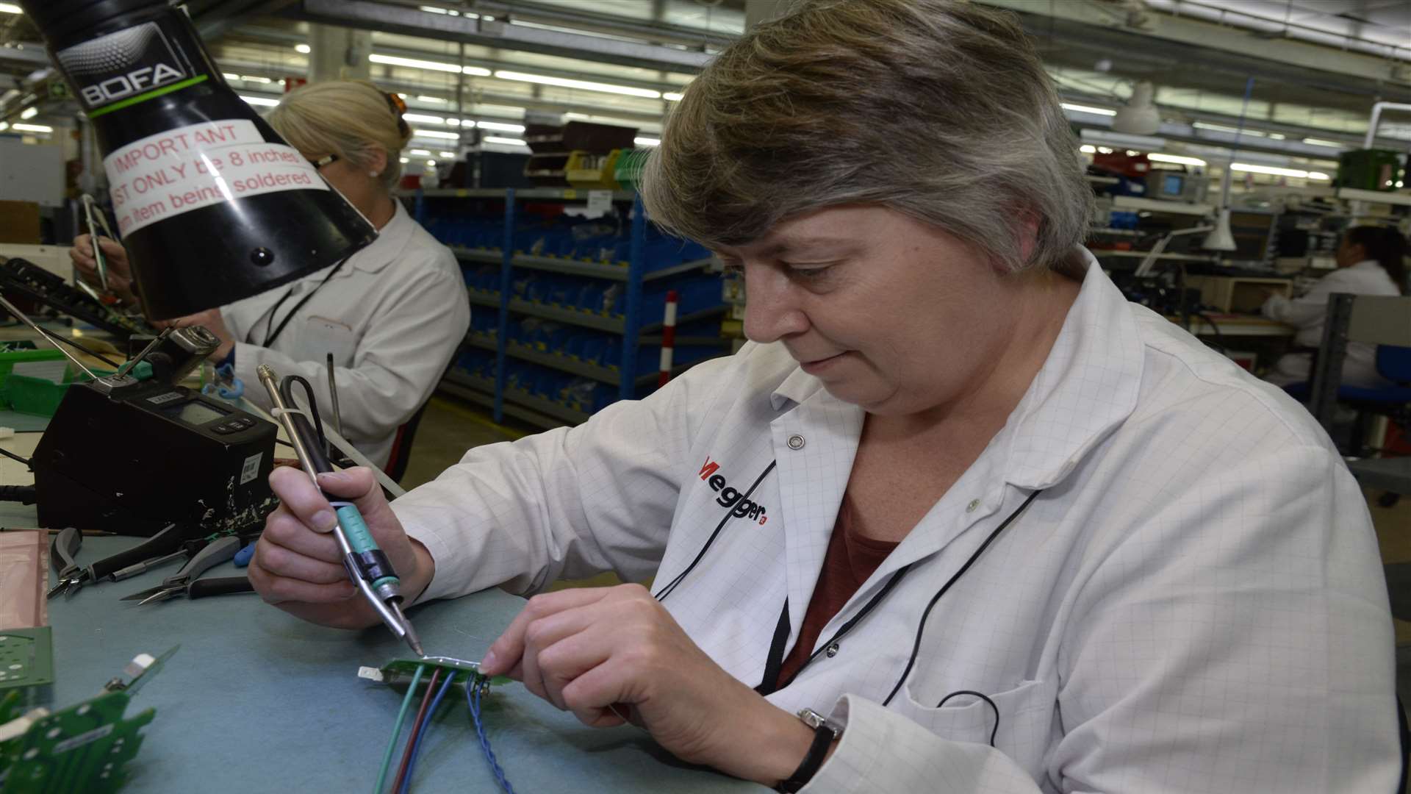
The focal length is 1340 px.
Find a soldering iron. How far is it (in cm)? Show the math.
Location: (346, 512)
Endpoints: (267, 365), (419, 656)
Span in pixels = √((419 − 267)² + (656 − 365)²) = 328 px
True span ≈ 21.3 cm
Distance from the camera = focal length × true span / span in pixels = 1340 × 21.3 / 328 = 87.0 cm
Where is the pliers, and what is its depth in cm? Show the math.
Location: (110, 564)
Endpoints: (54, 568), (187, 551)
Span in pixels = √((187 − 54)² + (568 − 551)²) = 134 px
True span ≈ 10.3 cm
Distance from the camera = focal length × true span / span in pixels = 1340 × 10.3 / 134 = 103.0 cm
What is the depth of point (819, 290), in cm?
93.1
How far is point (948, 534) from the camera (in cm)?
94.2
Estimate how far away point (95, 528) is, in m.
1.141
